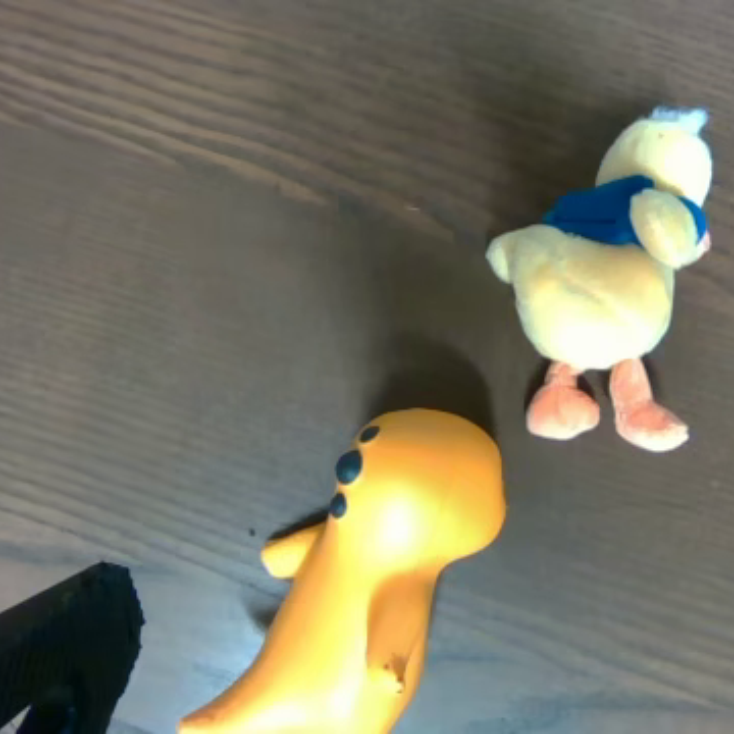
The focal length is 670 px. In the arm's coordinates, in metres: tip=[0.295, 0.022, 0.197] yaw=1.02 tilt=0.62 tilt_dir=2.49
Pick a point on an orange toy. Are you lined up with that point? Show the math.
Orange toy: pixel (329, 682)
Spot straight below the gripper: (408, 524)
Offset right in the image ≈ -0.025 m
Offset up in the image ≈ -0.051 m
Image right, in the arm's axes = (cos(yaw), sin(yaw)) = (cos(1.02), sin(1.02)) = (0.523, 0.852)
Image up, in the arm's axes = (-sin(yaw), cos(yaw)) = (-0.852, 0.523)
Move = offset right * image right + offset up * image up = -0.025 * (0.523, 0.852) + (-0.051) * (-0.852, 0.523) = (0.030, -0.048) m
Target = tip + move = (0.295, 0.022) + (0.030, -0.048) = (0.325, -0.026) m
Distance to move = sqrt(0.030^2 + (-0.048)^2) = 0.057 m
Lined up (within 0.02 m)? 0.057 >= 0.02, so no
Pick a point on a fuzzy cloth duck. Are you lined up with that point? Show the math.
Fuzzy cloth duck: pixel (588, 264)
Spot straight below the gripper: (408, 524)
Offset right in the image ≈ 0.067 m
Offset up in the image ≈ 0.099 m
Image right, in the arm's axes = (cos(yaw), sin(yaw)) = (cos(1.02), sin(1.02)) = (0.523, 0.852)
Image up, in the arm's axes = (-sin(yaw), cos(yaw)) = (-0.852, 0.523)
Move = offset right * image right + offset up * image up = 0.067 * (0.523, 0.852) + 0.099 * (-0.852, 0.523) = (-0.049, 0.109) m
Target = tip + move = (0.295, 0.022) + (-0.049, 0.109) = (0.246, 0.131) m
Distance to move = sqrt((-0.049)^2 + 0.109^2) = 0.120 m
Lined up (within 0.02 m)? 0.120 >= 0.02, so no
